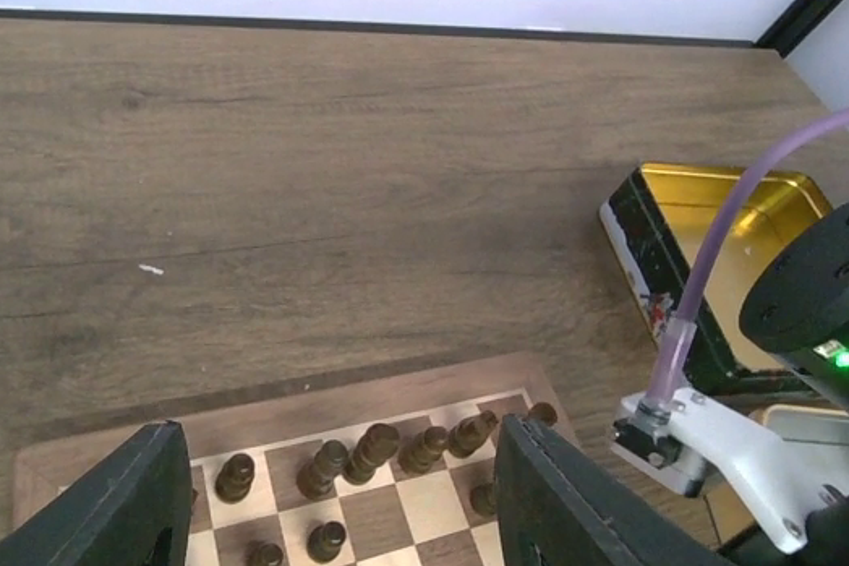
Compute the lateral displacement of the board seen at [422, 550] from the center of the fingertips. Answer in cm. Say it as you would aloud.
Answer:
four centimetres to the right
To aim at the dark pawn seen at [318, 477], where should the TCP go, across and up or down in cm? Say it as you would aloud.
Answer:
one centimetre to the left; fifteen centimetres down
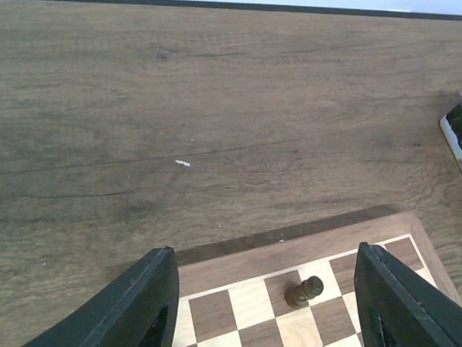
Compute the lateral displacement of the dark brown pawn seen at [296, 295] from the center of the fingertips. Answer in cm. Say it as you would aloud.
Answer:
two centimetres to the right
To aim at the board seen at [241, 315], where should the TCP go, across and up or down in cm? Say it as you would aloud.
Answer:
two centimetres to the left; sixteen centimetres down
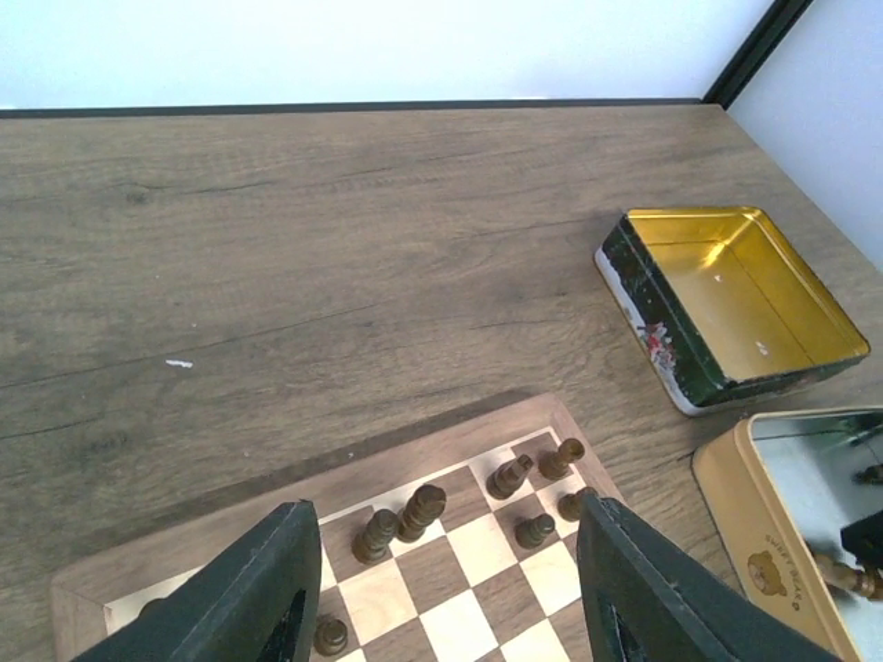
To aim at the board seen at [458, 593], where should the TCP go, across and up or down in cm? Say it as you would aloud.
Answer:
one centimetre to the right; sixteen centimetres down
